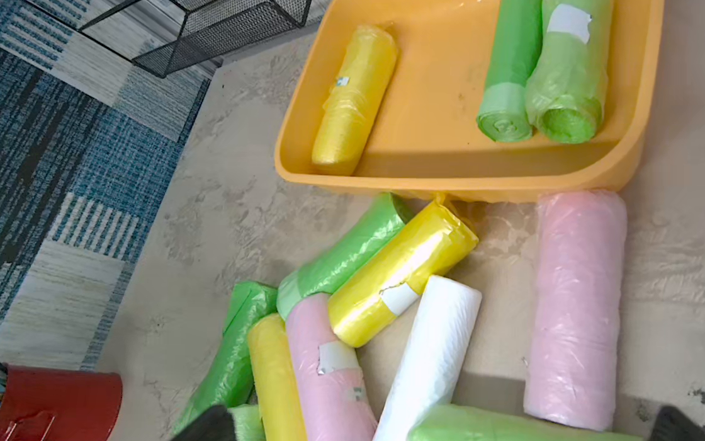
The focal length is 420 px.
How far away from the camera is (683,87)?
0.267m

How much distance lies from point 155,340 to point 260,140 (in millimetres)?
281

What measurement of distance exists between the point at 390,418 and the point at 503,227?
0.521ft

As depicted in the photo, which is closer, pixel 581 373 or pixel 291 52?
pixel 581 373

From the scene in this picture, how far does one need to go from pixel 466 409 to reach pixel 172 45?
22.58 inches

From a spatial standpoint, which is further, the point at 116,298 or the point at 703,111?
the point at 116,298

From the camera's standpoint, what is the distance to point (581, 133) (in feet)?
0.971

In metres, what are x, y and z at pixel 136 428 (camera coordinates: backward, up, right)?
(-0.585, -0.230, -0.247)

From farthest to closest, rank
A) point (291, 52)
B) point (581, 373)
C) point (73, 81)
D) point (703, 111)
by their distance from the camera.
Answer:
point (73, 81) → point (291, 52) → point (703, 111) → point (581, 373)

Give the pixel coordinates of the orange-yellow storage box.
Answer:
(434, 179)

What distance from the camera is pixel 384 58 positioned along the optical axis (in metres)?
0.466

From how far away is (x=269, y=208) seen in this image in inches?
22.35

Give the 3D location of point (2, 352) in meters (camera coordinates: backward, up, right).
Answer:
(-0.704, -0.165, -0.463)

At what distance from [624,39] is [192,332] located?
56.1cm

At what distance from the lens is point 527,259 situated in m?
0.311

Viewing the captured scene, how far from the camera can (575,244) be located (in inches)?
9.66

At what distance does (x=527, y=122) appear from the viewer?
0.316 metres

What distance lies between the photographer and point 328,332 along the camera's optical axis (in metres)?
0.371
